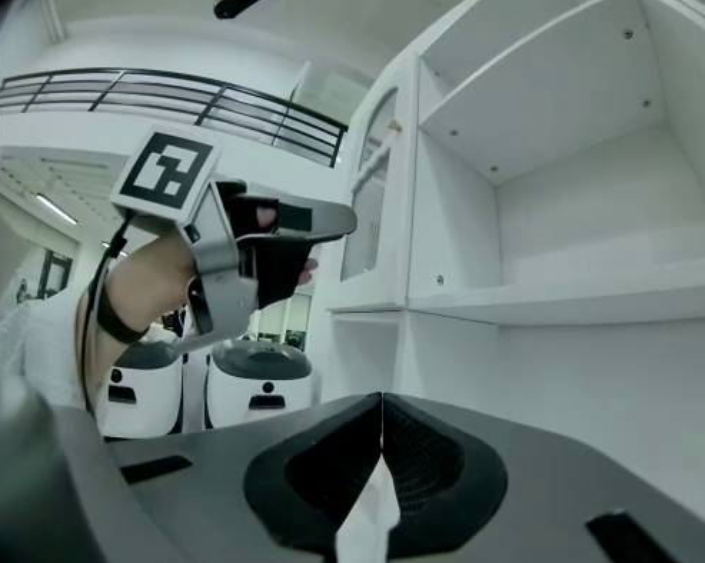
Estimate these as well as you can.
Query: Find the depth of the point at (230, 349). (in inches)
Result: Approx. 38.1 inches.
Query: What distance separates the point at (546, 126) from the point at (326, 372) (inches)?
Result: Approx. 25.7 inches.
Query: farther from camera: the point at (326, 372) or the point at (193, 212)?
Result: The point at (326, 372).
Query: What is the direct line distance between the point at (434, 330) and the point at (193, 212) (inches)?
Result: Approx. 10.8 inches.
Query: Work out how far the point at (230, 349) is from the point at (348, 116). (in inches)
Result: Approx. 129.7 inches.
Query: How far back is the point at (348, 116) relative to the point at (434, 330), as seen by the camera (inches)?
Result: Approx. 98.4 inches.
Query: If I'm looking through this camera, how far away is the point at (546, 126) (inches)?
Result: Approx. 8.8 inches.
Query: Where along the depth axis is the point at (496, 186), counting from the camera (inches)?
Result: Approx. 15.5 inches.
